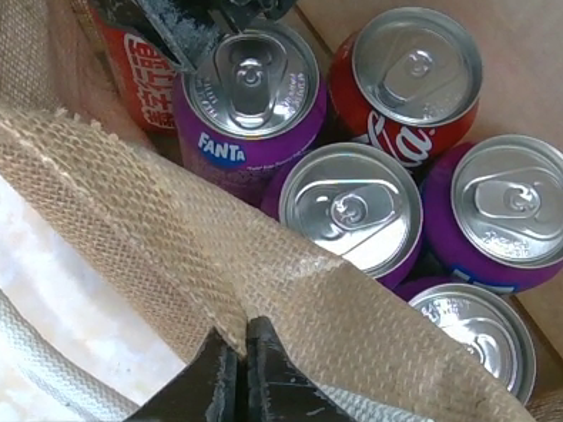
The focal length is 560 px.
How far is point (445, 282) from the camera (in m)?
0.211
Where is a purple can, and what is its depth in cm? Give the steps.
Position in the image: (506, 203)
Edge pixels: (501, 136), (511, 291)
Size in pixels = √((511 - 501)² + (291 - 136)²) = 155 px
Actual size ≈ 6.1 cm
Distance = focal length × actual size / size in pixels = 560 × 6.1 / 155 = 22.0 cm
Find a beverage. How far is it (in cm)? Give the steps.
Position in the image: (347, 196)
Edge pixels: (296, 165), (421, 241)
Size in pixels = √((421 - 296)² + (241 - 165)²) = 146 px
Actual size ≈ 5.5 cm
Distance = focal length × actual size / size in pixels = 560 × 5.5 / 146 = 21.1 cm
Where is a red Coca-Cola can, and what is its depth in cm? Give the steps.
Position in the image: (404, 81)
Edge pixels: (340, 49), (476, 116)
Size in pixels = √((476 - 340)² + (116 - 49)²) = 152 px
Actual size ≈ 6.1 cm
Distance = focal length × actual size / size in pixels = 560 × 6.1 / 152 = 22.5 cm
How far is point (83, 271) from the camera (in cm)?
31.4
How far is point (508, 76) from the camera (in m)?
0.249
